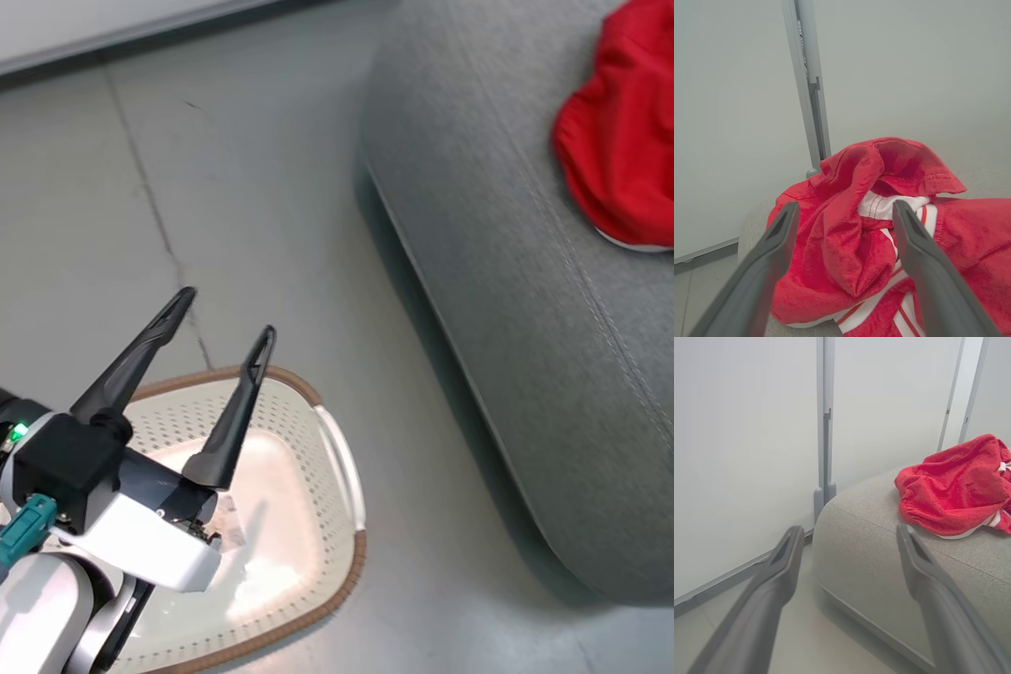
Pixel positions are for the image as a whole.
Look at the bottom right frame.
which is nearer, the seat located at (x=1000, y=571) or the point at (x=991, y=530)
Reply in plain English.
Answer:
In the comparison between the seat located at (x=1000, y=571) and the point at (x=991, y=530), the closer to the camera is the seat located at (x=1000, y=571).
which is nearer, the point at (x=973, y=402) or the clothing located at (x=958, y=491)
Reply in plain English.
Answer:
In the comparison between the point at (x=973, y=402) and the clothing located at (x=958, y=491), the closer to the camera is the clothing located at (x=958, y=491).
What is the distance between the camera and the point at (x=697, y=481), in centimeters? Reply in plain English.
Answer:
The depth of the point at (x=697, y=481) is 54.9 centimeters.
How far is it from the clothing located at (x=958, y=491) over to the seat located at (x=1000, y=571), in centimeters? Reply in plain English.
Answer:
A straight line from the clothing located at (x=958, y=491) to the seat located at (x=1000, y=571) would be 14.2 centimeters long.
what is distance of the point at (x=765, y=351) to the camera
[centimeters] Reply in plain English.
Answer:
The point at (x=765, y=351) appears at a camera distance of 57.2 centimeters.
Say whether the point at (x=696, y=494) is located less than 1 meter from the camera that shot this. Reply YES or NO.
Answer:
YES
